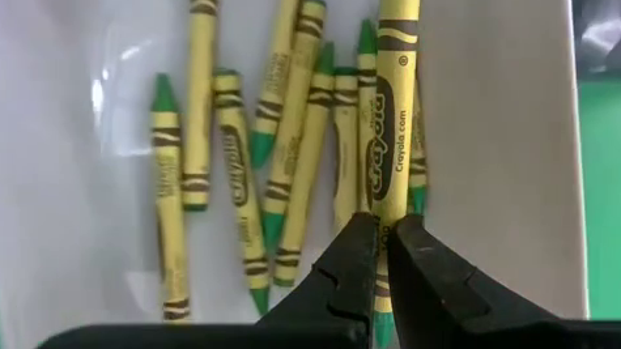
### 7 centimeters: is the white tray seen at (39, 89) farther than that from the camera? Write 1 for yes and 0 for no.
1

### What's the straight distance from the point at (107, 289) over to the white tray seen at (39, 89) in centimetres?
7.0 centimeters

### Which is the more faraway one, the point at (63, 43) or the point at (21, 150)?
the point at (63, 43)

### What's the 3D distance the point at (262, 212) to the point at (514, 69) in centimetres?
9.8 centimeters

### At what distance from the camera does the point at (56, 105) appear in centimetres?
14.6 centimeters

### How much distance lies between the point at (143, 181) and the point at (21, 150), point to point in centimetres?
3.9 centimeters

